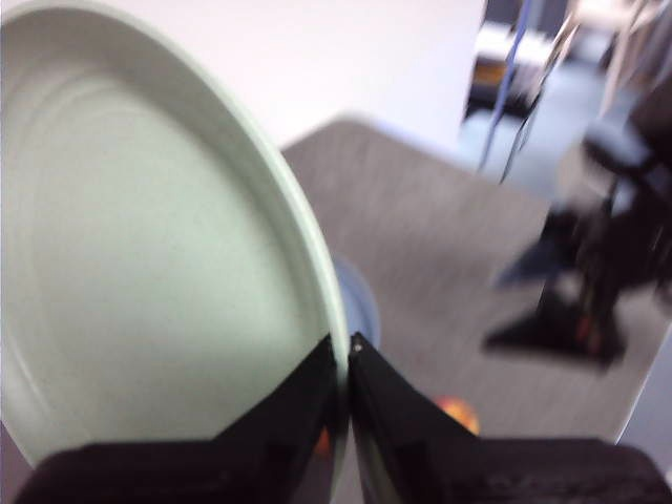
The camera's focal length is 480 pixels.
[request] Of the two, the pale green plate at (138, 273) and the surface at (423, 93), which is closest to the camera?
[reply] The pale green plate at (138, 273)
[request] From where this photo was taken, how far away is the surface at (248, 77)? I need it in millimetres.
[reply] 880mm
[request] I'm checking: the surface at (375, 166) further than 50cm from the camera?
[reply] Yes
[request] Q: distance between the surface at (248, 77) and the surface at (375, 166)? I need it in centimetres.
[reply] 32.5cm
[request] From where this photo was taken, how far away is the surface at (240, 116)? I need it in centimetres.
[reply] 11.1cm
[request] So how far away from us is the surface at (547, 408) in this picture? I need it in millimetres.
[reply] 653mm
